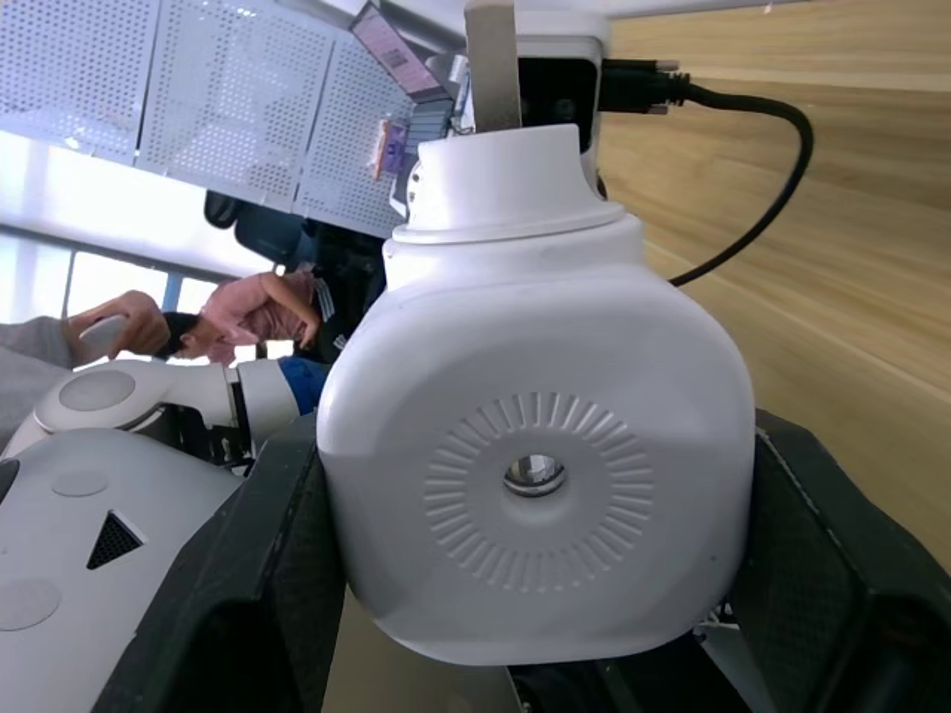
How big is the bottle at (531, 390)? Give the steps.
Real size ≈ 7.3 cm
Edges: (503, 133), (562, 660)
Apparent size = sqrt((562 - 503)^2 + (660 - 133)^2) = 530 px
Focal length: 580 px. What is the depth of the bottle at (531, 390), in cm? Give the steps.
Distance from the camera = focal length * real size / apparent size = 580 * 7.3 / 530 = 8.0 cm
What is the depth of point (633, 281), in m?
0.070
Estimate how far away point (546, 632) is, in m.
0.082
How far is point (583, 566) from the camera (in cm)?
7.9
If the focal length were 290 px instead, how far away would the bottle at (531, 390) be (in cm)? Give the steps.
Distance from the camera = focal length * real size / apparent size = 290 * 7.3 / 530 = 4.0 cm
